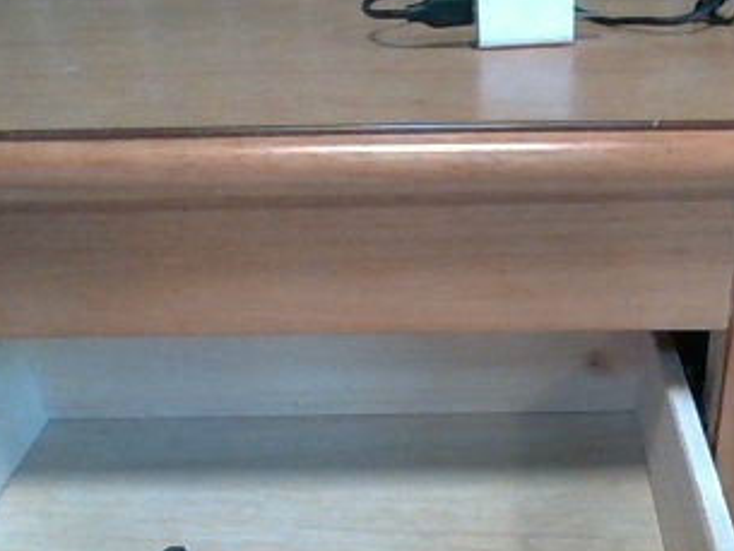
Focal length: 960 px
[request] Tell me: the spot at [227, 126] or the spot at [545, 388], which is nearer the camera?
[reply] The spot at [227, 126].
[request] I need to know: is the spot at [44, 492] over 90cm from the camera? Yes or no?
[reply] No.
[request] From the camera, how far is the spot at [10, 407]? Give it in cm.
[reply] 54cm.
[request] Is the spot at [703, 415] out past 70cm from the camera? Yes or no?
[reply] No.
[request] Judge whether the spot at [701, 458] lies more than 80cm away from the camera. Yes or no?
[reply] No.
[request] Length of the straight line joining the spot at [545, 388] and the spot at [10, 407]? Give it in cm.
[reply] 29cm.
